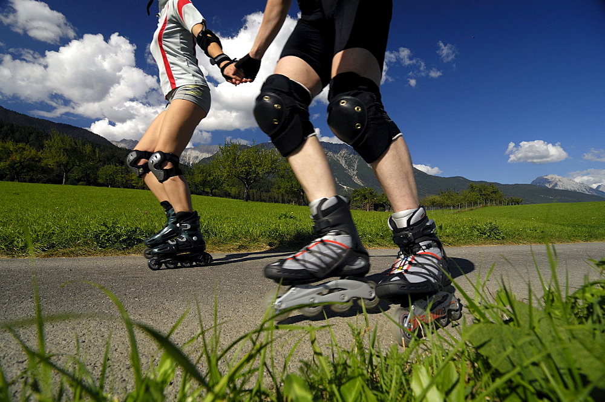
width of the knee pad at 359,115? 160 millimeters
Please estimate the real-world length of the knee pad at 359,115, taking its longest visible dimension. 270 millimeters
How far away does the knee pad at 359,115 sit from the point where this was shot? 1066 millimeters
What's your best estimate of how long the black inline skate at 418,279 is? 303 millimeters
